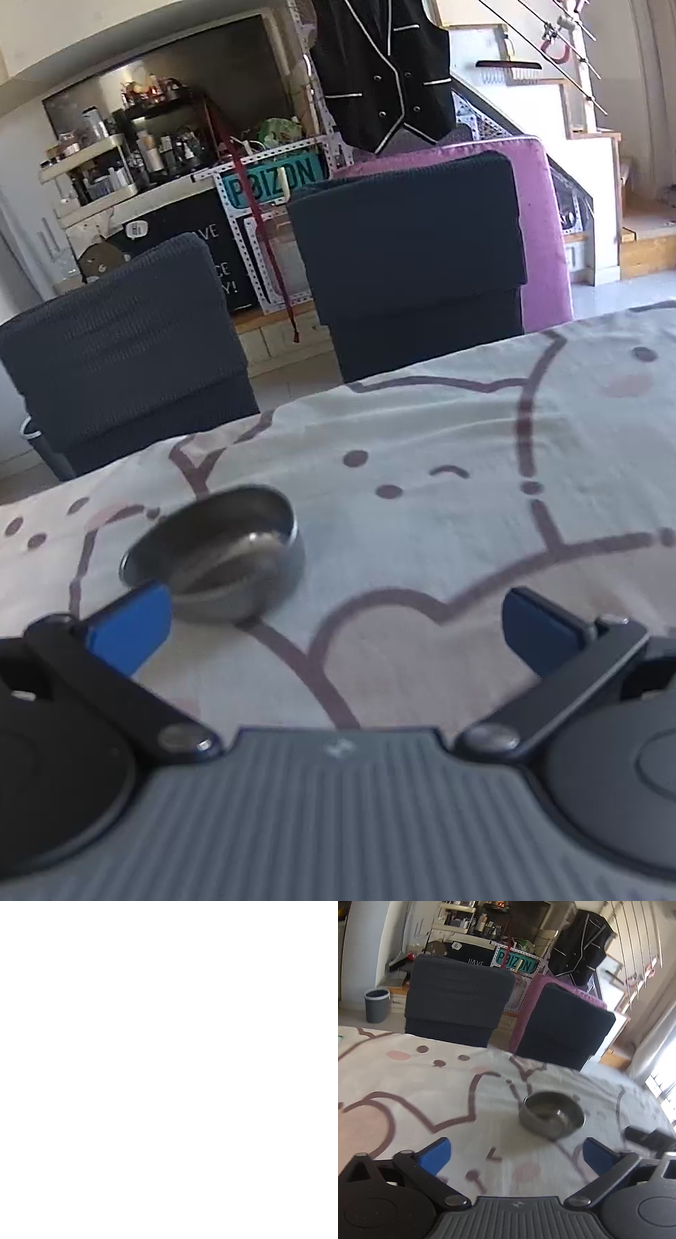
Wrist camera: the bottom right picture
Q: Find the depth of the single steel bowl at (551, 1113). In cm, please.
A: 37.3
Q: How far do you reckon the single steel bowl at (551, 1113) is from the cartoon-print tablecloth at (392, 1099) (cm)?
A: 27.7
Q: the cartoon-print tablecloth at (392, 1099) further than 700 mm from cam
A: nope
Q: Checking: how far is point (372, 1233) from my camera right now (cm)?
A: 3.5
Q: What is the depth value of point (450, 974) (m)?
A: 0.673
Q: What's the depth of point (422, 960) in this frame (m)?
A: 0.616
